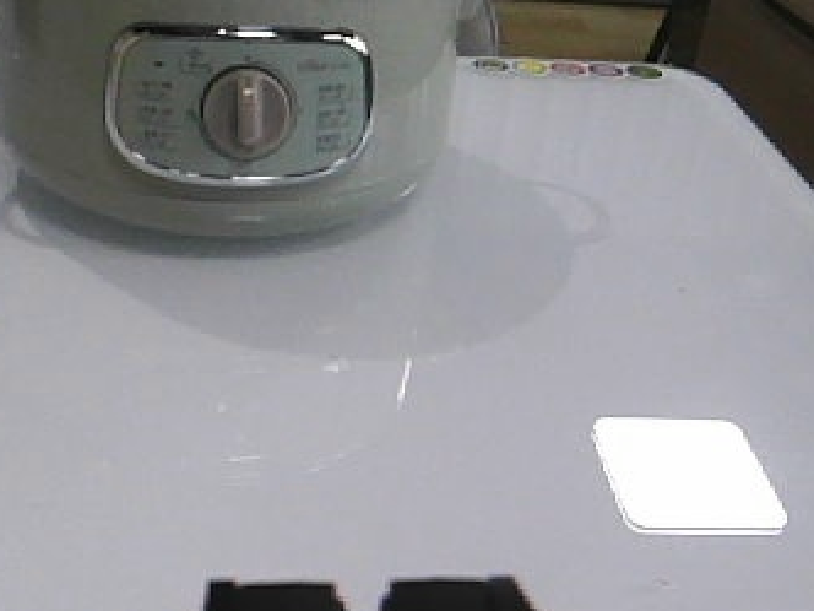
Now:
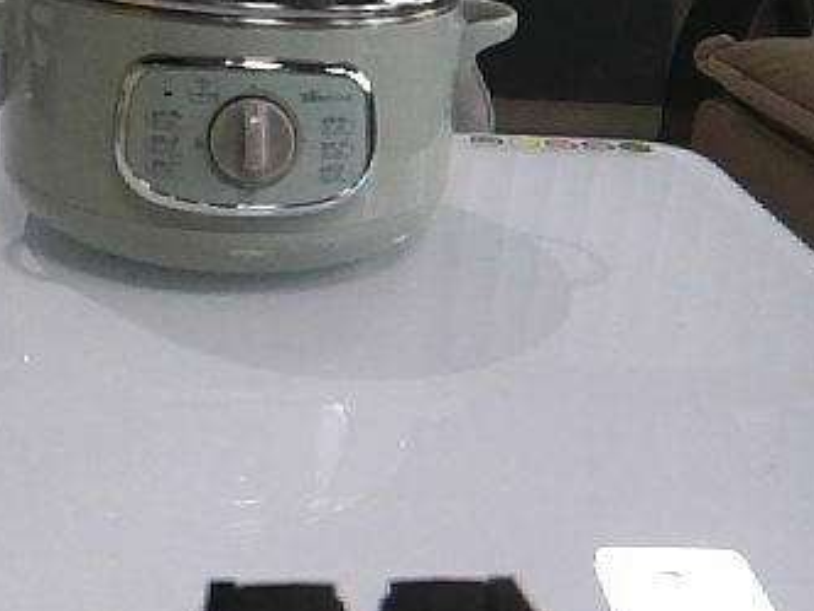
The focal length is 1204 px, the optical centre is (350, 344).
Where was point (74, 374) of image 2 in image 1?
[69, 357]
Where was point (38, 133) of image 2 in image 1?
[26, 95]
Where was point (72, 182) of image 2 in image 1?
[63, 147]
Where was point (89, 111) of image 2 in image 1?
[79, 77]
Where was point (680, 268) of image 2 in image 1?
[684, 220]
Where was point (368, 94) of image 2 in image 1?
[367, 60]
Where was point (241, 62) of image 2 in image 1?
[234, 31]
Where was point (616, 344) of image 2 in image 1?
[616, 314]
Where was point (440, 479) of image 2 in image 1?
[435, 477]
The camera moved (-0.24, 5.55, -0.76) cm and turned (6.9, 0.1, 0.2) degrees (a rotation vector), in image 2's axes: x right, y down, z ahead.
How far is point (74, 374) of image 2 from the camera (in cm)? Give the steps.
Same point in image 1: (69, 357)
Lens distortion: small
Without the rotation = (69, 357) rotated by (-6.9, -0.1, -0.2) degrees = (65, 504)
Shift in y = 504 − 374 = 130 px
Pixels from centre = 504 − 344 = 160 px
Depth = (focal length × move down − pixels from centre × move ahead) / shift = (1204 × 5.55 − 160 × (-0.76)) / 130 = (6682.2 − (-121.6)) / 130 = 6803.8 / 130 = 52.3 cm
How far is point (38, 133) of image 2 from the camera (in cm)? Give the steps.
Same point in image 1: (26, 95)
Lens distortion: small
Without the rotation = (26, 95) rotated by (-6.9, -0.1, -0.2) degrees = (29, 244)
Shift in y = 244 − 133 = 111 px
Pixels from centre = 244 − 344 = -100 px
Depth = (focal length × move down − pixels from centre × move ahead) / shift = (1204 × 5.55 − (-100) × (-0.76)) / 111 = (6682.2 − 76) / 111 = 6606.2 / 111 = 59.5 cm
